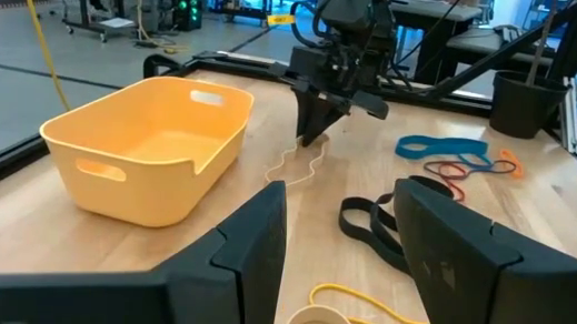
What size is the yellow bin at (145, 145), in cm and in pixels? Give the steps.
Real size ≈ 20.7 cm
Edges: (68, 190), (249, 113)
Size in the image = √((249 − 68)² + (190 − 113)²) = 197 px
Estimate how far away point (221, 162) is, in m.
0.387
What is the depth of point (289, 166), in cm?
45.3
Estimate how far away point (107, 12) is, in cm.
424.3
